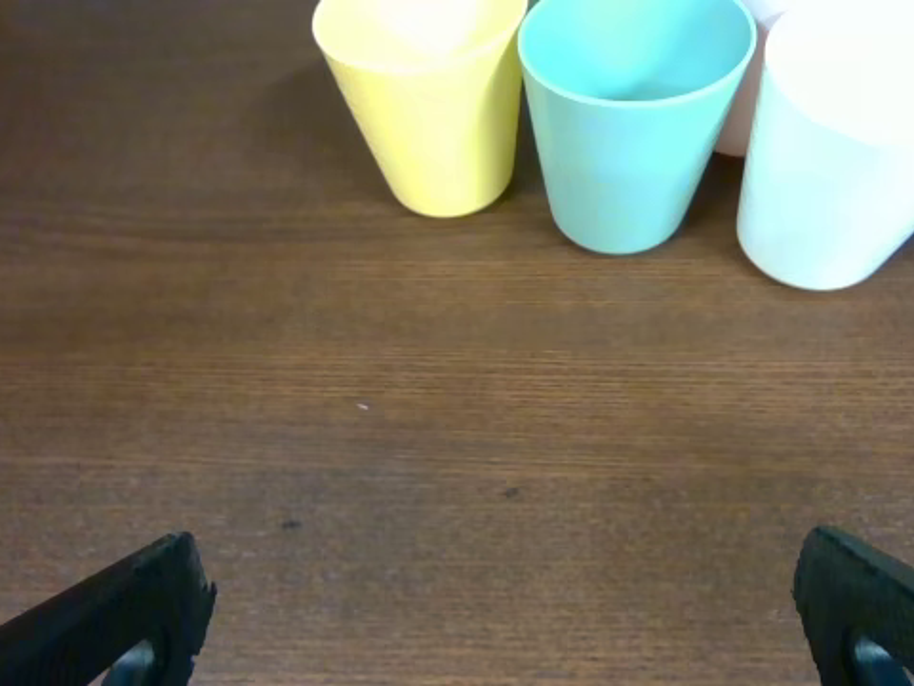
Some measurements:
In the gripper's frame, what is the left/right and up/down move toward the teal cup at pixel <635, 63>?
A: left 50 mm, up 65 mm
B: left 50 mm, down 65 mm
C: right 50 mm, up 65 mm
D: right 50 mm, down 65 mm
C
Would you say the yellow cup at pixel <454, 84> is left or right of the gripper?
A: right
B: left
B
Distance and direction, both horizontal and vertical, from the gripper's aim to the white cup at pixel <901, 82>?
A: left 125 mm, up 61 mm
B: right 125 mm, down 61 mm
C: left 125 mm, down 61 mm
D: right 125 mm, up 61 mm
D
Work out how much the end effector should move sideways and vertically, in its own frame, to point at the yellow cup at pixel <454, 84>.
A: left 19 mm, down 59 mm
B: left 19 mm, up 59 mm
B
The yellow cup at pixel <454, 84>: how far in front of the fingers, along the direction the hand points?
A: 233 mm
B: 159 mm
B
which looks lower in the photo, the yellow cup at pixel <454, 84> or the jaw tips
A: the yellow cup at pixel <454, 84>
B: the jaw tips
B
